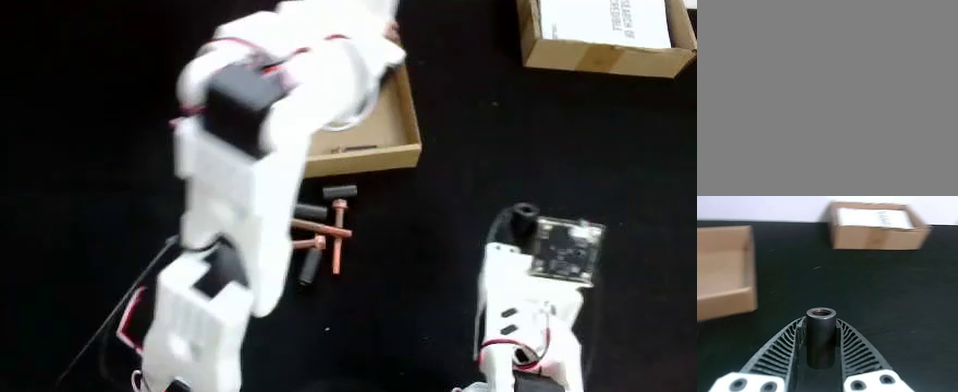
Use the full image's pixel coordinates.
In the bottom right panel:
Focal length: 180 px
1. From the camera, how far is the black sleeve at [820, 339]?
Its depth is about 11.6 centimeters.
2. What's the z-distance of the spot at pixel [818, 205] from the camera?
39.7 centimeters or so.
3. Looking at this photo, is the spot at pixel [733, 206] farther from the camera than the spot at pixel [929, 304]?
Yep.
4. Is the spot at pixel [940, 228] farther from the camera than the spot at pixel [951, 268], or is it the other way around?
It's the spot at pixel [940, 228].
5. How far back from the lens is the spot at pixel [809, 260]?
34.8 centimeters.
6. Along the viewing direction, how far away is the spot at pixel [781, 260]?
I'd estimate 34.1 centimeters.
